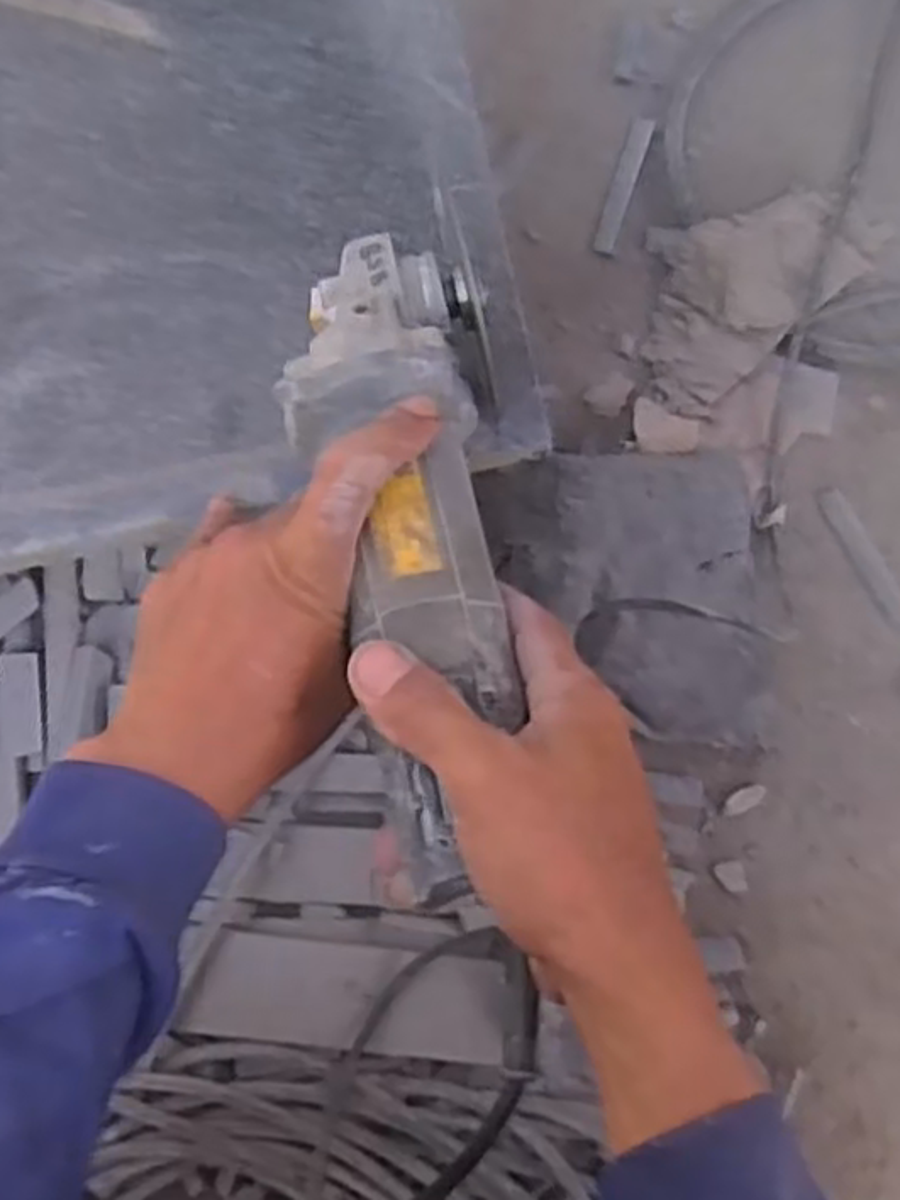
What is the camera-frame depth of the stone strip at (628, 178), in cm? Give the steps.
Edge pixels: (645, 117), (600, 255)
True span parallel to the image plane ~ 10.3 cm
Span in pixels = sqrt((645 - 600)**2 + (255 - 117)**2) = 145 px
Focal length ~ 1140 px
Distance from the camera = focal length * true span / span in pixels = 1140 * 10.3 / 145 = 81.0 cm
